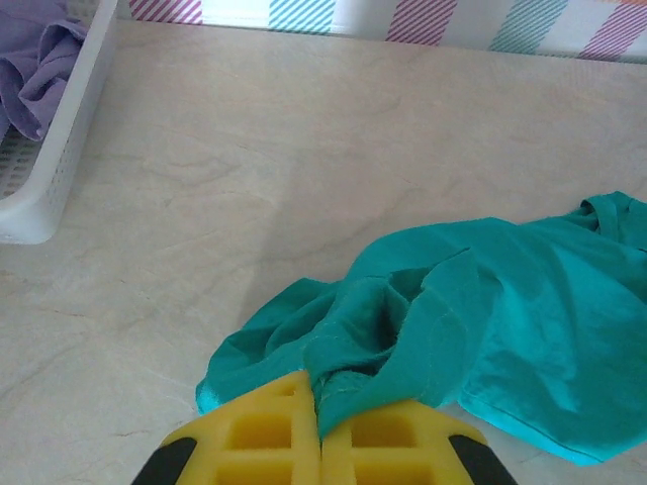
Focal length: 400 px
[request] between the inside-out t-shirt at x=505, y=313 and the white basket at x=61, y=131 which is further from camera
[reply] The inside-out t-shirt
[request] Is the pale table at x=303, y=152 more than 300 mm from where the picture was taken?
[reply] Yes
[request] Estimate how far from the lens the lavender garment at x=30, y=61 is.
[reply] 356 mm
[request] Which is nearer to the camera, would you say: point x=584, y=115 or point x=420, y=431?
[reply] Point x=420, y=431
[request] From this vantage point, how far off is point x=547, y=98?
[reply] 575 mm
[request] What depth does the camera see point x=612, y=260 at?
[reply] 398 mm
